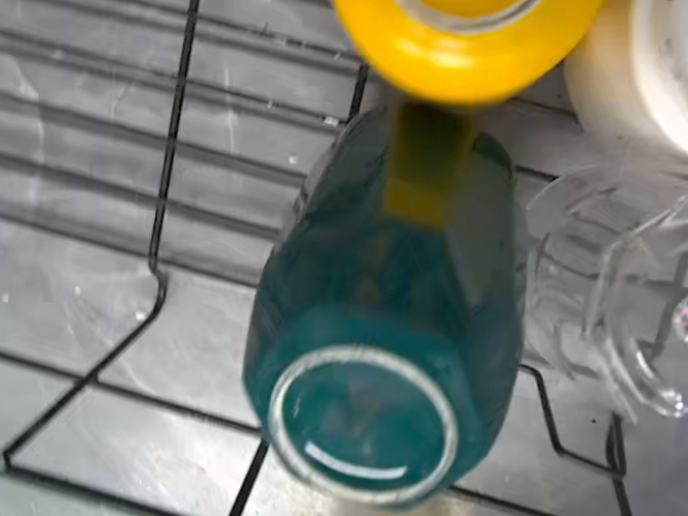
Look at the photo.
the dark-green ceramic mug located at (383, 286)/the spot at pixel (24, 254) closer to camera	The dark-green ceramic mug located at (383, 286)
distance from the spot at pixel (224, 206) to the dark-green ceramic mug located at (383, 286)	16.9 cm
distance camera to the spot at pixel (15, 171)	32.2 cm
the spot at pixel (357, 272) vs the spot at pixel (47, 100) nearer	The spot at pixel (357, 272)
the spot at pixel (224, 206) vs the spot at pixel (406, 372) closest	The spot at pixel (406, 372)
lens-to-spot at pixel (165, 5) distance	30.0 cm
